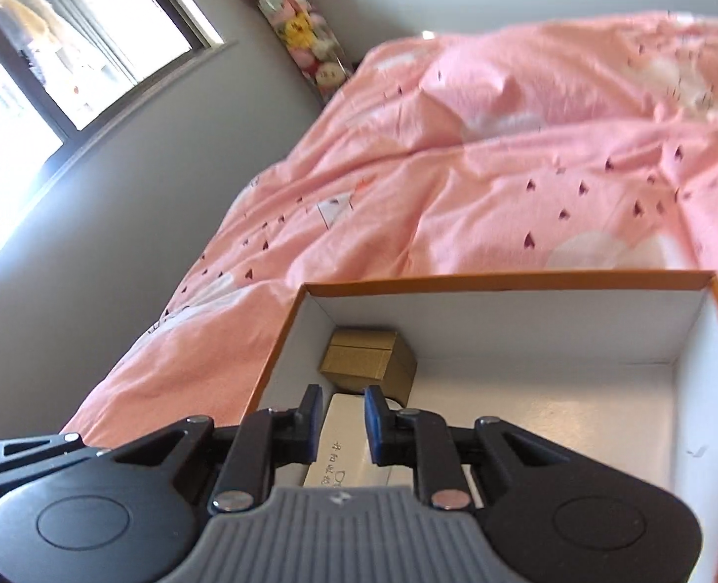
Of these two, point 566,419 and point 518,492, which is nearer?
point 518,492

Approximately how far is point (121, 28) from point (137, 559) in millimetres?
1998

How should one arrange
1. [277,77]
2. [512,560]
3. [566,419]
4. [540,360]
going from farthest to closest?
[277,77] → [540,360] → [566,419] → [512,560]

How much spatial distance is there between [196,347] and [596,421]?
0.359 m

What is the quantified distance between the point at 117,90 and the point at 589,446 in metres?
1.886

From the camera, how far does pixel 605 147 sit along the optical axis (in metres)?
0.348

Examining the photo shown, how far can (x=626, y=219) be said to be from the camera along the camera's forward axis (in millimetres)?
268

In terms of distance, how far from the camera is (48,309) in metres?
0.953

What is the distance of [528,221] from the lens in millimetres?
319

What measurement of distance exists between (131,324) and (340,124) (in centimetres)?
107.2

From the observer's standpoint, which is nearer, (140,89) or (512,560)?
(512,560)

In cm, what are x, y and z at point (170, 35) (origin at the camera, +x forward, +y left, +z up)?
(134.8, 91.6, 129.6)

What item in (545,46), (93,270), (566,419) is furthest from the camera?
(93,270)

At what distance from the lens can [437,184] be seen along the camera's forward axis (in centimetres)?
44.9

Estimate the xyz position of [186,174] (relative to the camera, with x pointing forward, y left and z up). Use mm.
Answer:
(1371, 709, 491)

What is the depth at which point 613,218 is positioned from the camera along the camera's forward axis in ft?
0.899

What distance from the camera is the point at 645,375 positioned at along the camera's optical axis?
0.222 metres

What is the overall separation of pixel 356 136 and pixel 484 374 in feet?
1.499

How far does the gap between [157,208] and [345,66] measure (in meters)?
1.283

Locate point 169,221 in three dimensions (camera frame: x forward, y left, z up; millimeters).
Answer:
(1333, 753, 286)

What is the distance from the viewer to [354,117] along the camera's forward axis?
72.2 cm

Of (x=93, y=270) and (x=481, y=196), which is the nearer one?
(x=481, y=196)

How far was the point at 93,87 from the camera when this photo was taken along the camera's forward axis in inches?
43.83
